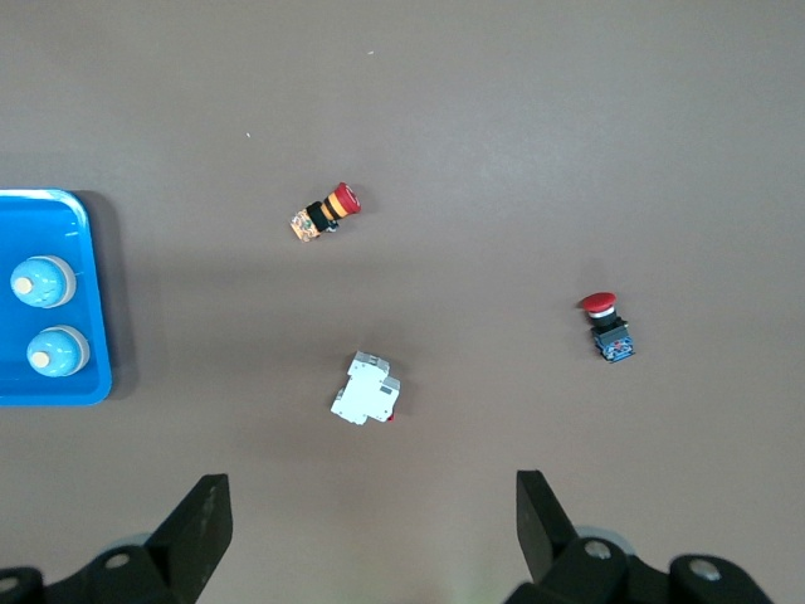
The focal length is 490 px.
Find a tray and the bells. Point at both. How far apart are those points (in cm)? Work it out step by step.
Tray: at (76, 391), depth ≈ 60.8 cm
Bells: at (42, 281), depth ≈ 56.5 cm
Offset in the image plane ≈ 13.8 cm
Depth offset = 60.8 - 56.5 = 4.3 cm
Total distance = √(offset in the image plane² + depth offset²) = √(13.8² + 4.3²) = 14.5 cm
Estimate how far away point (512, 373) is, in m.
0.608
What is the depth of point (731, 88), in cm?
53.1
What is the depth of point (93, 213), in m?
0.584
